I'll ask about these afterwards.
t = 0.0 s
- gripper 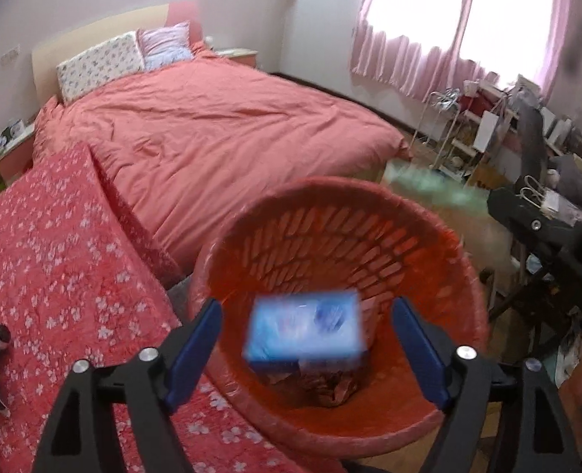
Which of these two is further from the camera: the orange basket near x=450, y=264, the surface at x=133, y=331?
That's the orange basket near x=450, y=264.
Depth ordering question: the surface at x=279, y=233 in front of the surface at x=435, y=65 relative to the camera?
Yes.
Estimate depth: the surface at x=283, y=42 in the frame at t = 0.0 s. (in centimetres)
235 centimetres or so.
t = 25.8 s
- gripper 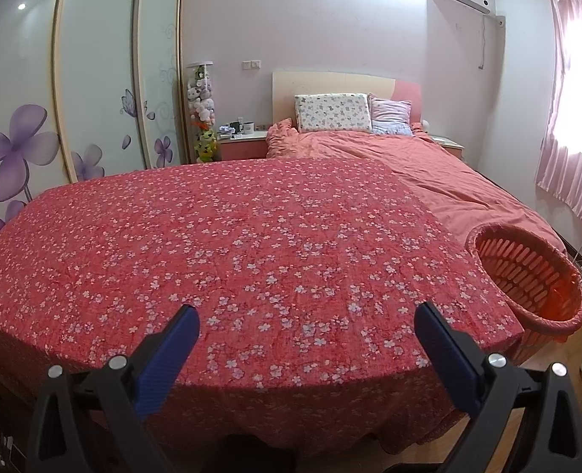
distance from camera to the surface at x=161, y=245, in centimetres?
Roughly 34 centimetres.
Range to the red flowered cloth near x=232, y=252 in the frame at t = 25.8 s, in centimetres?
I'd estimate 33 centimetres.
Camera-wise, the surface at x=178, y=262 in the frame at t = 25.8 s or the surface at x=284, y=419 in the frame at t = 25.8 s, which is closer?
Closer: the surface at x=284, y=419 in the frame at t = 25.8 s
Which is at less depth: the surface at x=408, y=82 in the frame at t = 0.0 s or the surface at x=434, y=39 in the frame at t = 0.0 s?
The surface at x=434, y=39 in the frame at t = 0.0 s is closest.
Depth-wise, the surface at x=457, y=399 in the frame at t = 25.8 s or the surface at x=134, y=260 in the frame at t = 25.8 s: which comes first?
The surface at x=457, y=399 in the frame at t = 25.8 s is nearer.
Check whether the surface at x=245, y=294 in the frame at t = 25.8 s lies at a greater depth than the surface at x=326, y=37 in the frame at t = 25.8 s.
No.
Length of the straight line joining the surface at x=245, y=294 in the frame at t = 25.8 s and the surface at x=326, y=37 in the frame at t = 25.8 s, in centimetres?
They're about 245 centimetres apart.
